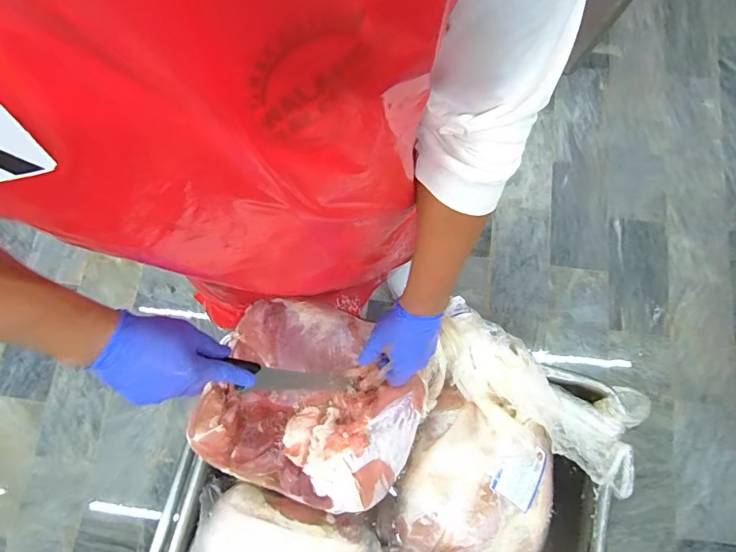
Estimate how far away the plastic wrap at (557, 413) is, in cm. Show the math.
Endpoints: (443, 320), (632, 449)
Physical size ~ 37.2 cm
Size in the image = sqrt((632 - 443)**2 + (449 - 320)**2) = 229 px
Focal length ~ 410 px
Distance = focal length * physical size / size in the image = 410 * 37.2 / 229 = 66.6 cm
